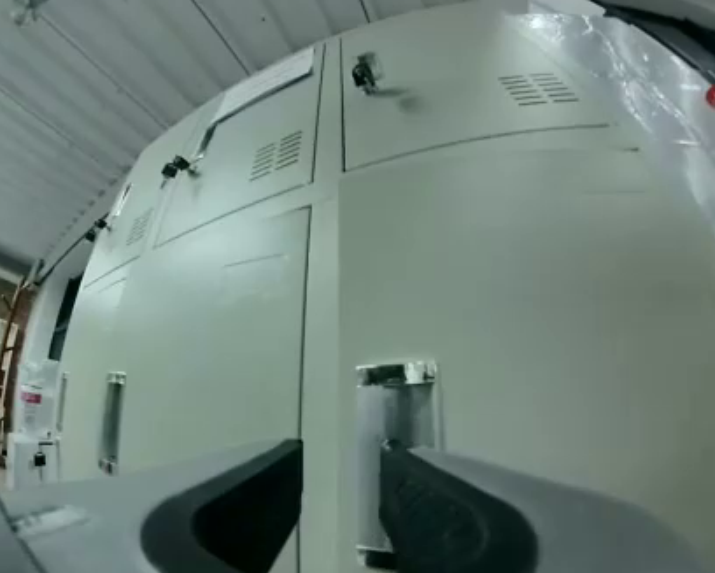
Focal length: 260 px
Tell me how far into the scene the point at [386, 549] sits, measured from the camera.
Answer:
Looks like 10.6 cm.
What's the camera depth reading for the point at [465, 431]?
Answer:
It's 12.5 cm away.
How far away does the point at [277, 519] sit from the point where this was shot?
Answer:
About 6.6 cm.
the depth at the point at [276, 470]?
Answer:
7.0 cm, roughly.
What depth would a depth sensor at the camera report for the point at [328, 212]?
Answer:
Around 22.3 cm.
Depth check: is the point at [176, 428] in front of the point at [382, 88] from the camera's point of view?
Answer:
yes
